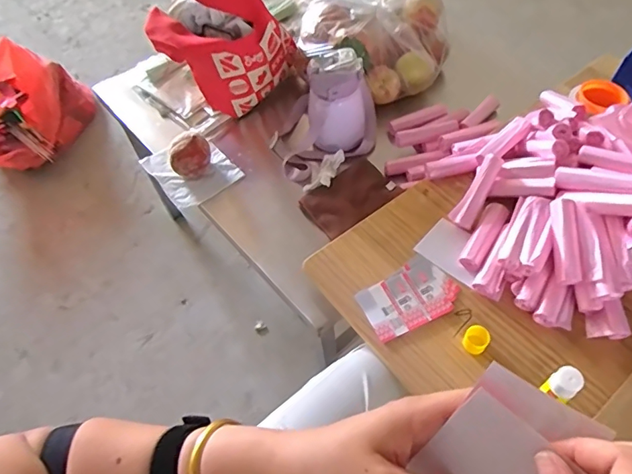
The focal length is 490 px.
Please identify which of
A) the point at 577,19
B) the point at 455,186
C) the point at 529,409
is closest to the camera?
the point at 529,409

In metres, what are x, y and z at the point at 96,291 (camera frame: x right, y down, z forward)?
(-0.629, 0.156, 1.426)

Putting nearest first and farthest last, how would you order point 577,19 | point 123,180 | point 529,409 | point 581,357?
point 529,409
point 581,357
point 123,180
point 577,19

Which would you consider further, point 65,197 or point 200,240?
point 65,197

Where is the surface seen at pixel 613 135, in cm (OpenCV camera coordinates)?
(43.5, -14.8, 70.3)

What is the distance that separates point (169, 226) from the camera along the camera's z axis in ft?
5.023

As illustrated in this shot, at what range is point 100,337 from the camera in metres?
1.321

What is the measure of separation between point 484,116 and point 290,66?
420 mm

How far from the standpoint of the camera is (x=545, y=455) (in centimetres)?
24.6

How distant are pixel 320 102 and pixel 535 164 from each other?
36.9 cm

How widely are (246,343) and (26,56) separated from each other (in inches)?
56.54

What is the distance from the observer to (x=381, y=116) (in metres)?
1.066

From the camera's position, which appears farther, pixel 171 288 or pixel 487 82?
pixel 487 82

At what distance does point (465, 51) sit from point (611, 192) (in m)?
1.537

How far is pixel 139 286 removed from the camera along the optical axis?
1402 millimetres

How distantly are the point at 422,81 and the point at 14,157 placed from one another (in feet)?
4.826

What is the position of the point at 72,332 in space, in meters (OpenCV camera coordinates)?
(-0.653, 0.258, 1.339)

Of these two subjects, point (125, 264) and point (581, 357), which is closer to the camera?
point (581, 357)

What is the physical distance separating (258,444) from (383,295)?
16.84 inches

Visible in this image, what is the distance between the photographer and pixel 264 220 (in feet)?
2.868

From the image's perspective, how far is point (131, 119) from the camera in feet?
3.944

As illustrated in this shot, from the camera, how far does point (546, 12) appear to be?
1938 mm

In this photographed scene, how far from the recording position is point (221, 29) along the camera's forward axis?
92.9cm
